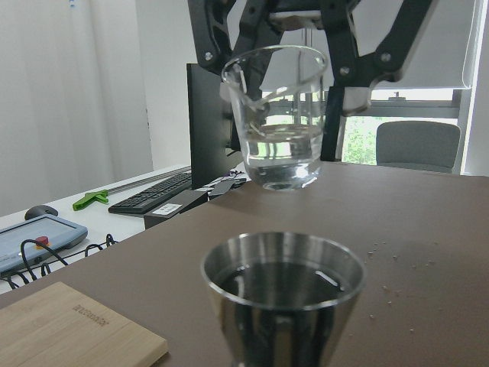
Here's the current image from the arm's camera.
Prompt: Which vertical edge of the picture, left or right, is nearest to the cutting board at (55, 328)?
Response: left

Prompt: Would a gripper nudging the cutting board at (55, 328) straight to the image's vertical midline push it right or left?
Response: right

